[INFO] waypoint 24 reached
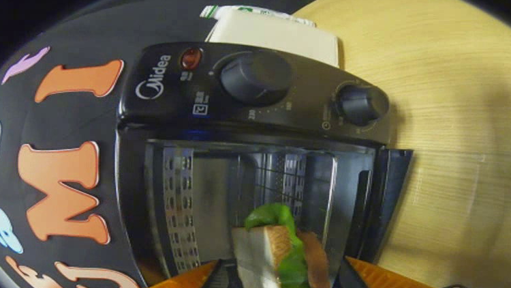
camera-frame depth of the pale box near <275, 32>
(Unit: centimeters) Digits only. 21.7
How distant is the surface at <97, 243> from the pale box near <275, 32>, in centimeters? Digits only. 66.2
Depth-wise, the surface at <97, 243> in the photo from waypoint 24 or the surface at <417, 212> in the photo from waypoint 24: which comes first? surface at <417, 212> in the photo from waypoint 24
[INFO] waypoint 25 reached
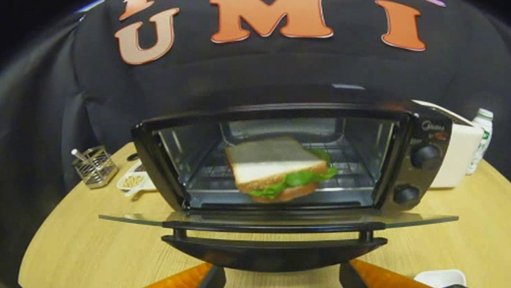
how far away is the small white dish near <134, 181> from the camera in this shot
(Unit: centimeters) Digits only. 46.7
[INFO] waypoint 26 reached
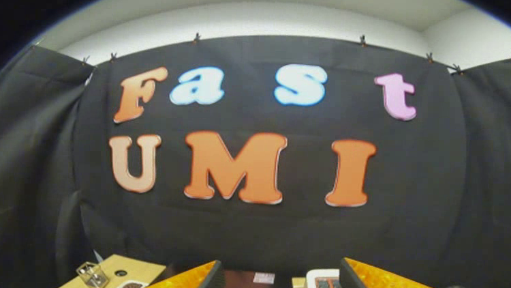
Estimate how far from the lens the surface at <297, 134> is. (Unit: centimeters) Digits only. 73.8
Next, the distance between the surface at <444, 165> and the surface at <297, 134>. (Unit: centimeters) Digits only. 62.2
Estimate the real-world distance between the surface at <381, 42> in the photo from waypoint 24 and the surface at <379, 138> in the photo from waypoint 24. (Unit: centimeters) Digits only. 12.0
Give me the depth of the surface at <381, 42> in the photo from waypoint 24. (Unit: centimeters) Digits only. 17.3
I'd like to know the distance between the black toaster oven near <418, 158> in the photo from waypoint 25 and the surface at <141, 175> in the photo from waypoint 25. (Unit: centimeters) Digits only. 54.5
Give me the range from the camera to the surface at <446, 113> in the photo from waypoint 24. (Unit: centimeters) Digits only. 11.3
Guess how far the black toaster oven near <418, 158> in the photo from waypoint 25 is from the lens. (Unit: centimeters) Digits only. 19.5
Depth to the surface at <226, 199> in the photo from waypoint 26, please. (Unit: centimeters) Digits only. 74.5
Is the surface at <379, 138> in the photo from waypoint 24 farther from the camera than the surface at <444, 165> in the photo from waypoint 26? No.
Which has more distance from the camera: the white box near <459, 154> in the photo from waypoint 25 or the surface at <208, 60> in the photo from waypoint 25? surface at <208, 60> in the photo from waypoint 25
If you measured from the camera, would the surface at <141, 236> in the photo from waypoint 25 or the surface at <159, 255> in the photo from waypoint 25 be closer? surface at <159, 255> in the photo from waypoint 25
